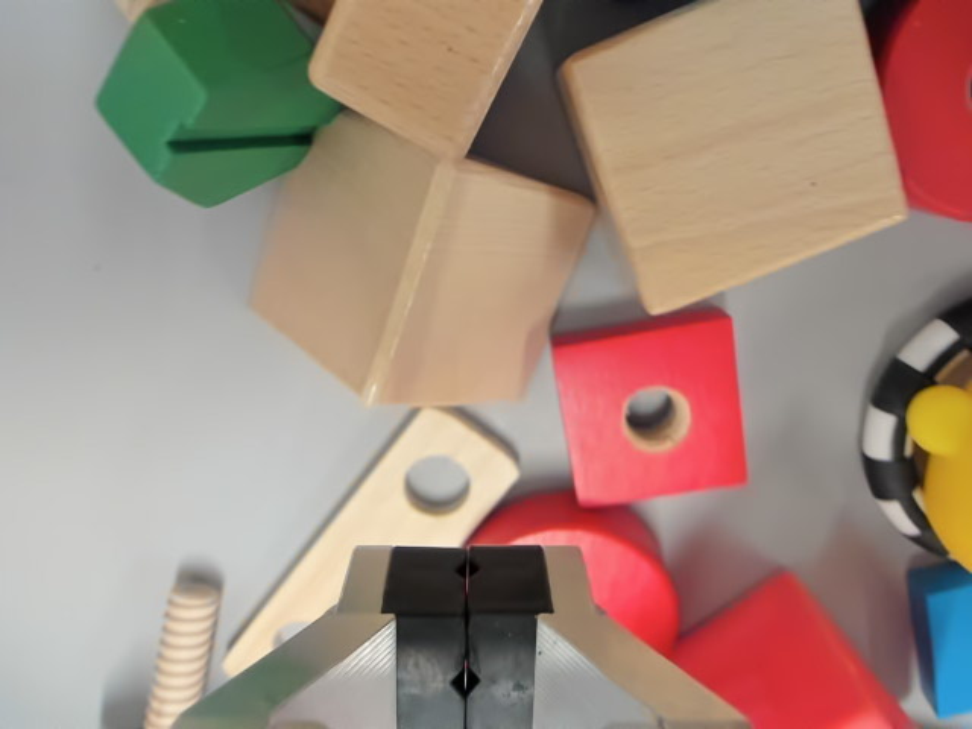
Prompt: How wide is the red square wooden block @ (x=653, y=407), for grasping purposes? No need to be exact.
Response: Around 3cm.

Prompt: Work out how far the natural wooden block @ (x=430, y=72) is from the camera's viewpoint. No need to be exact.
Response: Around 10cm.

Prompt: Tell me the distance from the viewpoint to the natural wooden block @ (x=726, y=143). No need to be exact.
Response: Around 12cm.

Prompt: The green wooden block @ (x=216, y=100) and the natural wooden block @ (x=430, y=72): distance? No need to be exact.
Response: Around 3cm.

